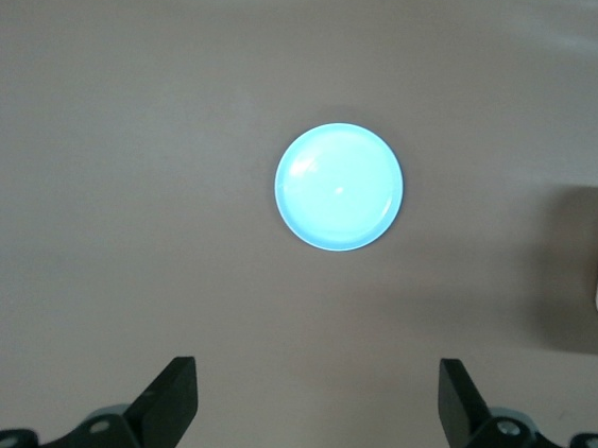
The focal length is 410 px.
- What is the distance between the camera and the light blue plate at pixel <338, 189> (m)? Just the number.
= 0.613
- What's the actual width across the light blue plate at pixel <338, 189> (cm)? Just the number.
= 18.6
